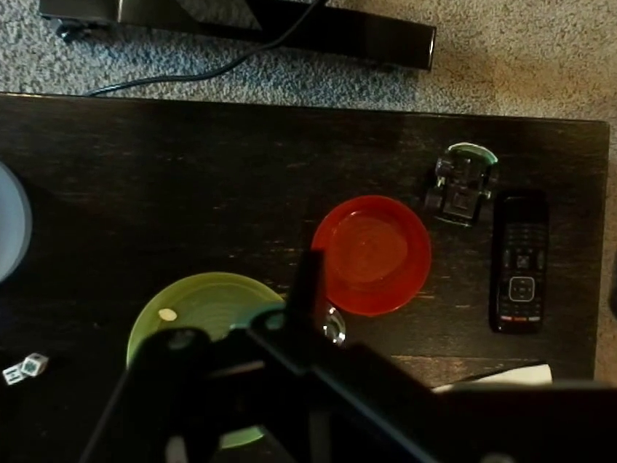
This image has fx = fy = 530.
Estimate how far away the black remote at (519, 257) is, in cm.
57.1
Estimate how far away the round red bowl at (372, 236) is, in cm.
53.9
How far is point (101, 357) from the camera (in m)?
0.570
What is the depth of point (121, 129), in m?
0.560
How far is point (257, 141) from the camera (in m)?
0.566
